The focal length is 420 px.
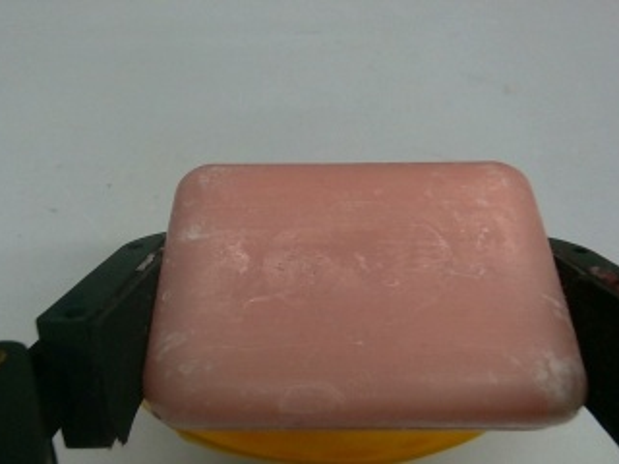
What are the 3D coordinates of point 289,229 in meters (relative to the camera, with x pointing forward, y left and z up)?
(0.079, 0.004, 0.001)

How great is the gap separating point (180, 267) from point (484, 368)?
55 mm

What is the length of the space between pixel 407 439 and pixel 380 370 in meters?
0.044

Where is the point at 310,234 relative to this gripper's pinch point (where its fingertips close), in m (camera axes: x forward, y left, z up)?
(-0.034, 0.009, 0.006)

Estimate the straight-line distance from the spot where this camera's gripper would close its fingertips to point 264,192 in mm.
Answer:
38

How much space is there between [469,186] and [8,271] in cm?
18.4

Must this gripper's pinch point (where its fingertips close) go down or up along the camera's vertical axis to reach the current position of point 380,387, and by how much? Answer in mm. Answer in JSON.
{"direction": "down", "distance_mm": 18}

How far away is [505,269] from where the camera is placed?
75 millimetres

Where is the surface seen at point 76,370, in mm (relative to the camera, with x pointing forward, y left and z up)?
(63, 35, -21)

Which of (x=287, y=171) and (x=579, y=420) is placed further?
(x=579, y=420)

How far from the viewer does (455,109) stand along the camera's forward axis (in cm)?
24.5

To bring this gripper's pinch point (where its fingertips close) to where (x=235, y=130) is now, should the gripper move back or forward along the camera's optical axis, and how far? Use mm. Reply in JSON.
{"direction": "forward", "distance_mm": 110}

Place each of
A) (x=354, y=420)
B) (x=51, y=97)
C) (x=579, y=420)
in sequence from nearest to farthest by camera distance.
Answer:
(x=354, y=420) < (x=579, y=420) < (x=51, y=97)

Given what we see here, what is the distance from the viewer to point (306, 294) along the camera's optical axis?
7.3cm

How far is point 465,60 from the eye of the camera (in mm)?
269

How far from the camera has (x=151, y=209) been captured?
0.637 feet

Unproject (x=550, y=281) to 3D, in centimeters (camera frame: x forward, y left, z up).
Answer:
(7.5, -4.3, -0.9)

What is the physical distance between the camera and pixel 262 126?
0.225 metres

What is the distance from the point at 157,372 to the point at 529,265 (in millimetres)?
67

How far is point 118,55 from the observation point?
0.246m

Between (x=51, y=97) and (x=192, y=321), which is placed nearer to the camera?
(x=192, y=321)

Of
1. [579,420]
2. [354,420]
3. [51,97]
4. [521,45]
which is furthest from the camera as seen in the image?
[521,45]

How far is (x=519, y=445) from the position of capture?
156 mm

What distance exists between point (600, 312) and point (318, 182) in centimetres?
5.6

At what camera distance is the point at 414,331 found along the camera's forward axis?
7.0cm

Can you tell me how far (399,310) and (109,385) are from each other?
4.8 centimetres

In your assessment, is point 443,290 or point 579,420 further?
point 579,420
